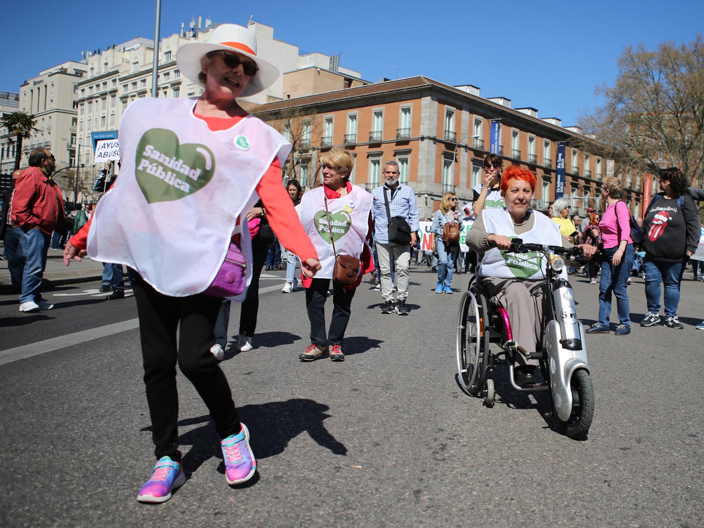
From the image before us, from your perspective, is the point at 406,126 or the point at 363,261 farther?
the point at 406,126

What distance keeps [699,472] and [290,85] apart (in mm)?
72198

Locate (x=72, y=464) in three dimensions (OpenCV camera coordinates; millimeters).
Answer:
(-1289, 925, 3041)

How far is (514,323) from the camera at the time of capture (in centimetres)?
415

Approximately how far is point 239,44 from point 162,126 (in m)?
0.52

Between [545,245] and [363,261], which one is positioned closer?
[545,245]

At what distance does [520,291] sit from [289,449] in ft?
5.91

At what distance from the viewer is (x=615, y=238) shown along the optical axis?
7948 millimetres

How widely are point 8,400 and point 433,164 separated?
2097 inches

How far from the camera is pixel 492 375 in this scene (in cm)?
456

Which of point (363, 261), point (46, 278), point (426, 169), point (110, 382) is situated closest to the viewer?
point (110, 382)

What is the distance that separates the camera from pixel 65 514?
2.53 metres

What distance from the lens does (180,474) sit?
2861 mm

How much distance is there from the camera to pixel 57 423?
3651 mm

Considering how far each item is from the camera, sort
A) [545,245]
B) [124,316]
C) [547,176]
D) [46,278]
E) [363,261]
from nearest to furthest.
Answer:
[545,245] < [363,261] < [124,316] < [46,278] < [547,176]

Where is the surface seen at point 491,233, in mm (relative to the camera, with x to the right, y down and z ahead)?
(937, -207, 4428)

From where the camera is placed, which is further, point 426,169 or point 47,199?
point 426,169

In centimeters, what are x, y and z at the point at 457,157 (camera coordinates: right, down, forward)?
(922, -935, 5764)

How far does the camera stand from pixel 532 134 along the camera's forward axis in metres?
66.2

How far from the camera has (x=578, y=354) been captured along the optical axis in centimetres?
367

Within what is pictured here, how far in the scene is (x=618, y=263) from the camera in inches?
306

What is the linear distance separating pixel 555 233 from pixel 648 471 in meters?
1.77

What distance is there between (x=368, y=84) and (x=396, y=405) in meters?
66.7
